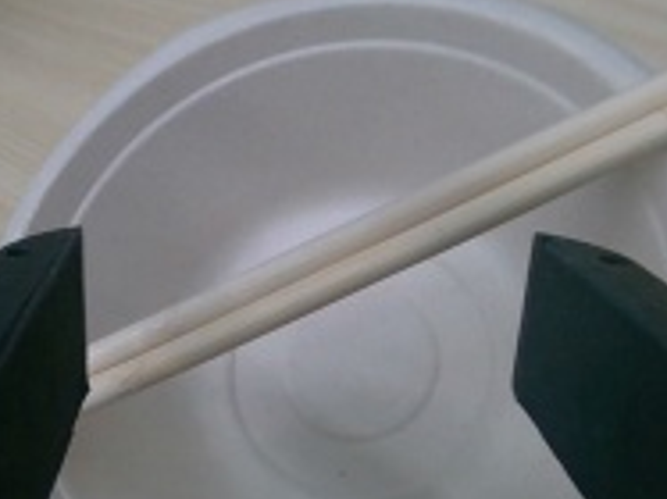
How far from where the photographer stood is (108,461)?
150mm

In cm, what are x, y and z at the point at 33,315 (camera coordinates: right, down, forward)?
(-3.1, 0.7, 7.7)

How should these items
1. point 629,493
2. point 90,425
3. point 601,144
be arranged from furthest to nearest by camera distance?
1. point 90,425
2. point 601,144
3. point 629,493

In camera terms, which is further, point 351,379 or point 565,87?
point 351,379

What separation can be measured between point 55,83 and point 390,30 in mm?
123

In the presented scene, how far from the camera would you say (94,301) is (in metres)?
0.16

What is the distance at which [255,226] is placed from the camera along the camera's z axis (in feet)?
0.62

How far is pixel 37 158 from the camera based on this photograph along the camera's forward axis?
0.22m

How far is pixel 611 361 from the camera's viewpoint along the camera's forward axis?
0.08 m

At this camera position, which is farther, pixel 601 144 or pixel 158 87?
pixel 158 87

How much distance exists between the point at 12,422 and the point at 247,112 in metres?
0.11

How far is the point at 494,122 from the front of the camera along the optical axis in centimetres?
15.9

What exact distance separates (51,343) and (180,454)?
0.280ft

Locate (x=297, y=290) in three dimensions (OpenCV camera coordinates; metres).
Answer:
(-0.006, 0.007, 0.126)

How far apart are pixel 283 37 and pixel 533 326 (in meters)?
0.09

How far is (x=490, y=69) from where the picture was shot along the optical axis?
15.3 centimetres

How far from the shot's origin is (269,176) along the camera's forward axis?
183 millimetres

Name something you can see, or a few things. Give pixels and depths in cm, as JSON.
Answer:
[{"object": "chopsticks", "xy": [469, 201], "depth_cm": 12.7}]
